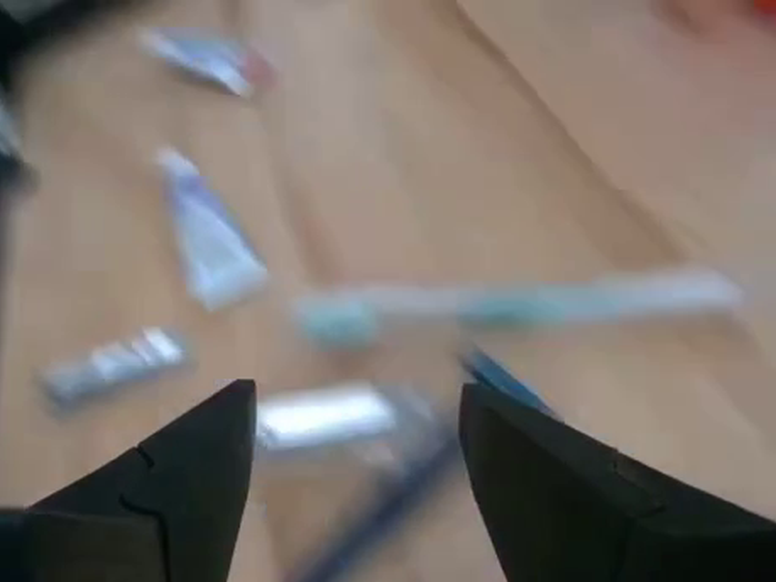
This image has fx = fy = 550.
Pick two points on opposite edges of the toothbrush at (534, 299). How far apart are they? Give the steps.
Physical size: about 16.3 cm
Endpoints: (300, 324), (729, 280)
Size in pixels = sqrt((729 - 300)^2 + (324 - 280)^2) = 431 px
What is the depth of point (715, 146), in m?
0.225
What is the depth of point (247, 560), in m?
0.208
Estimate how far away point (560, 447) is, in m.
0.076
